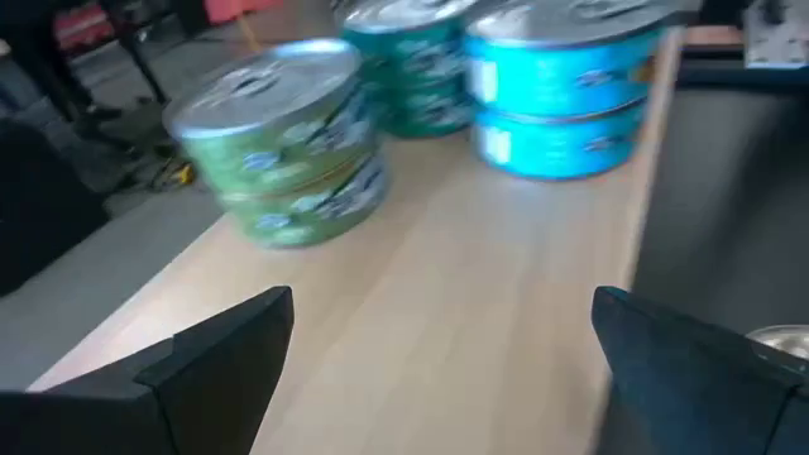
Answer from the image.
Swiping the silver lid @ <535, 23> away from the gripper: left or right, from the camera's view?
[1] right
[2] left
[1]
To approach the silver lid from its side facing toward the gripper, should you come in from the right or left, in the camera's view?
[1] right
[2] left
[2]
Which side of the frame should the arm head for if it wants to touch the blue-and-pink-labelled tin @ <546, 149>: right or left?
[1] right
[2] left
[1]
